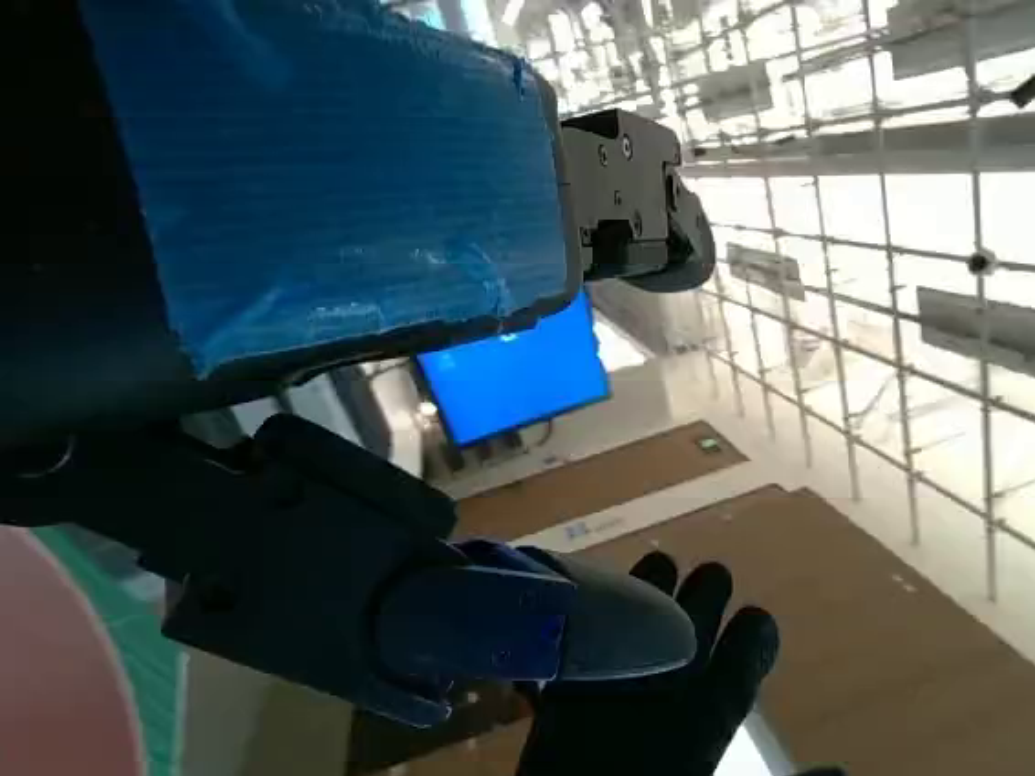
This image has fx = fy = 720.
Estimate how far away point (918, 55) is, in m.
2.58
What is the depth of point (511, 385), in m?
1.37
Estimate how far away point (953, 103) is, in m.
2.49
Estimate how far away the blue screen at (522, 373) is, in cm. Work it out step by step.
True size ≈ 33.0 cm
Endpoints: (438, 408), (599, 342)
Size in pixels = sqrt((599 - 438)^2 + (408 - 342)^2) = 174 px
Distance = focal length * true size / size in pixels = 720 * 33.0 / 174 = 136.6 cm
